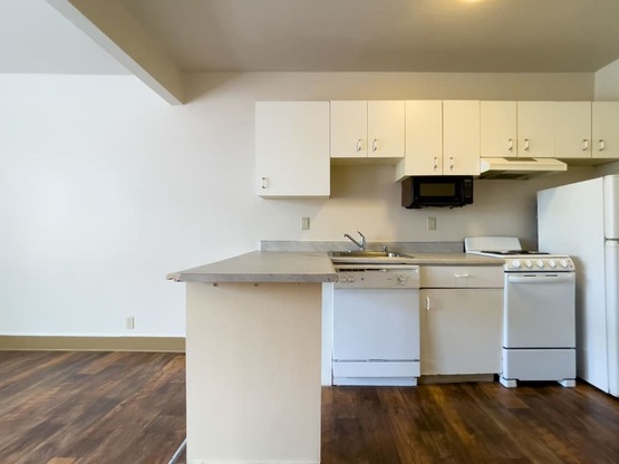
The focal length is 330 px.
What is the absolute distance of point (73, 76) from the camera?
3005 millimetres

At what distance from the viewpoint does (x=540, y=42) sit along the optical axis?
2.38m

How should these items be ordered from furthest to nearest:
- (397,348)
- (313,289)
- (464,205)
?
1. (464,205)
2. (397,348)
3. (313,289)

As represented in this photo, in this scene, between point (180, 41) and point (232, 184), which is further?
point (232, 184)

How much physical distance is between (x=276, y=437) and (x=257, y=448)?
92 mm

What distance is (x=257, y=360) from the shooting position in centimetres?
140

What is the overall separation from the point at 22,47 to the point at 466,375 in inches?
160

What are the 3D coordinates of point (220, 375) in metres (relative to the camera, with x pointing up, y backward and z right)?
(-0.60, -1.40, -0.37)

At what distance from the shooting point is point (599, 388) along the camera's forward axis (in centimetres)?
218

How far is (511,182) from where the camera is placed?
2.90 meters

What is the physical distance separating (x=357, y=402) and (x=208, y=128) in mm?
2491

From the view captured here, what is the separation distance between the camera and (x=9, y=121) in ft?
9.96

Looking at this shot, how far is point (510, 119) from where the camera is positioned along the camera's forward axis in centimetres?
256

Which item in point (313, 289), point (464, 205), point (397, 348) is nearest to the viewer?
point (313, 289)

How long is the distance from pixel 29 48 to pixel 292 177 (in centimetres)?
218

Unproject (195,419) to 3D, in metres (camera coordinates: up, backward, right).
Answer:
(-0.79, -1.42, -0.47)

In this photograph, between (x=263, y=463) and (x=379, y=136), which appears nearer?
(x=263, y=463)

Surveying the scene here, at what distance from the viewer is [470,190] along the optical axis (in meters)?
2.65

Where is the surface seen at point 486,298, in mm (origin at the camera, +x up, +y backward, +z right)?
(-471, -2322, 1263)

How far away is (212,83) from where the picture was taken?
2.98 metres

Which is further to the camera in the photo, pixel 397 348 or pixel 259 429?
pixel 397 348

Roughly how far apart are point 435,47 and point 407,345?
220cm

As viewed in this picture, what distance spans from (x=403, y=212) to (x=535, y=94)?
5.07 feet
